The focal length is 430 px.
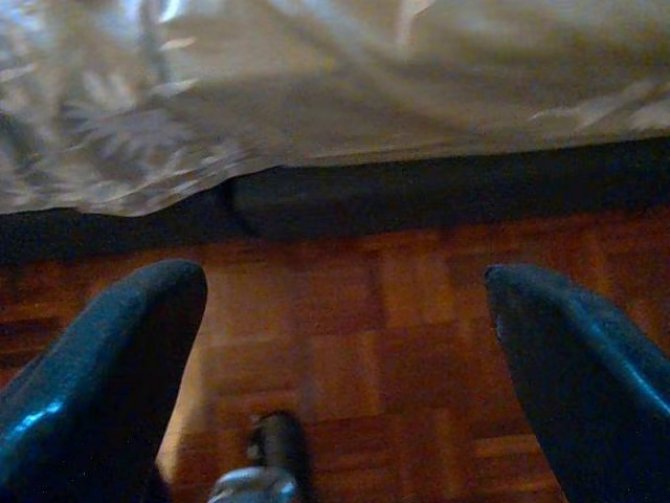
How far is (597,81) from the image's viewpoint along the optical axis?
366mm

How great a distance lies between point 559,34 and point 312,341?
0.52 m

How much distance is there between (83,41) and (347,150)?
0.766 feet

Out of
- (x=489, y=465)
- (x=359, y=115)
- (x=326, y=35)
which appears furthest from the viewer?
(x=489, y=465)

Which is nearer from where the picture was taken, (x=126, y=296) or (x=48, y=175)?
(x=126, y=296)

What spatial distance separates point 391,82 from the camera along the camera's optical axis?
329mm

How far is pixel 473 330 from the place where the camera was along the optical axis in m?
0.68

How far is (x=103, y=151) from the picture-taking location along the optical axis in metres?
0.37

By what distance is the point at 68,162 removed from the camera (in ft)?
1.22

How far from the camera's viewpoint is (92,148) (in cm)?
36.0

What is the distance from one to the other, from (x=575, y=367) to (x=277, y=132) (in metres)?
0.35

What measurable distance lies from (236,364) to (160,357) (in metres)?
0.63

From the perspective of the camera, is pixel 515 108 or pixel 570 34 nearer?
pixel 570 34

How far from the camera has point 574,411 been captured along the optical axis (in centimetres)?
7.0

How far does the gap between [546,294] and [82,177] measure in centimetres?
42.5

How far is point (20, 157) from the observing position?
35.9 cm

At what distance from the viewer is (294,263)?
0.69 metres

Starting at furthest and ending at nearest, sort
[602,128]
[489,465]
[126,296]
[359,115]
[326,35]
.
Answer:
1. [489,465]
2. [602,128]
3. [359,115]
4. [326,35]
5. [126,296]

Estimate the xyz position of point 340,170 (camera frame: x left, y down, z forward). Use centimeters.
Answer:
(-0.9, -8.5, 47.4)

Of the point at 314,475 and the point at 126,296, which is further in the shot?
the point at 314,475

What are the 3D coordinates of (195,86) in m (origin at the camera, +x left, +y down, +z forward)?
(0.103, -0.119, 0.316)

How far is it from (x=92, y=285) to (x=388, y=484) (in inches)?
22.50

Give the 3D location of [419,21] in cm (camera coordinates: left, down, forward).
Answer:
(-6.1, -15.6, 29.2)
